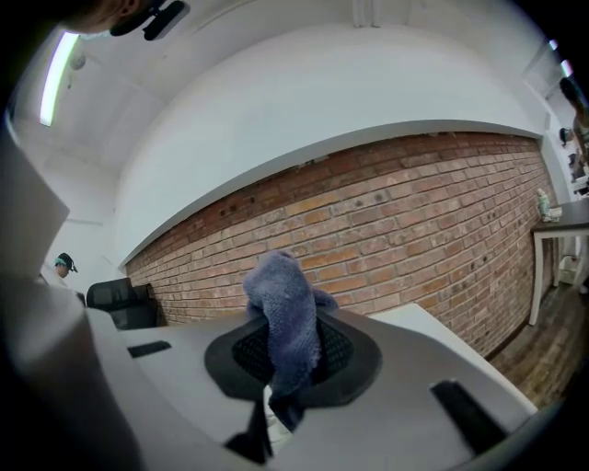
What's farther from the viewpoint: point (242, 267) or the cloth at (282, 313)? Answer in a sentence. Point (242, 267) lies farther out.
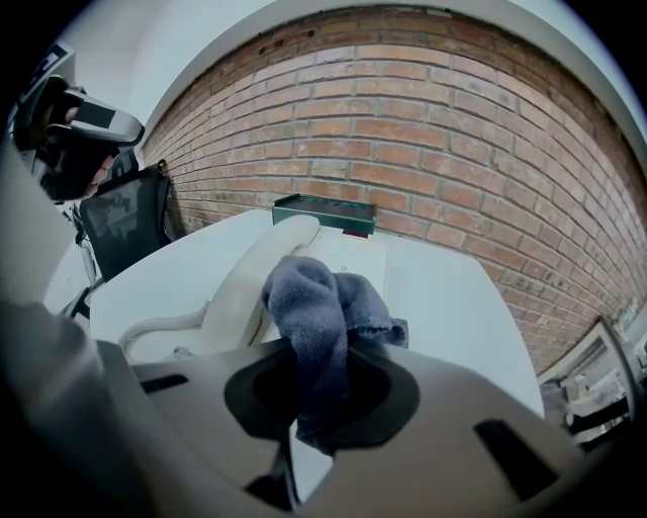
What's farther from the viewpoint: point (303, 229) or the dark blue cloth at (308, 294)? Answer in a sentence. Point (303, 229) lies farther out.
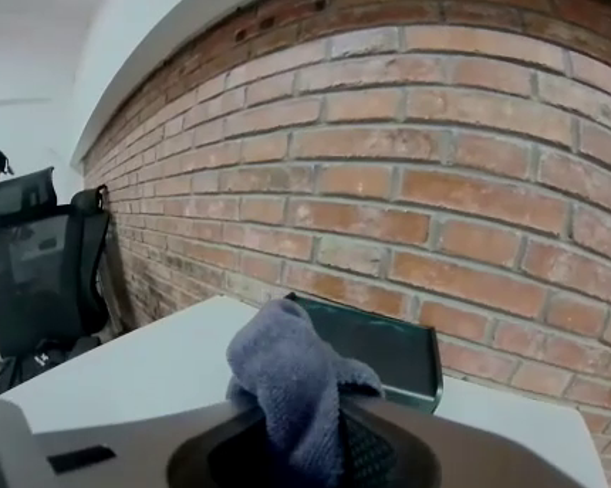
What's farther from the viewpoint: point (455, 176) or the blue-grey cloth at (294, 395)? Answer in a sentence. Point (455, 176) lies farther out.
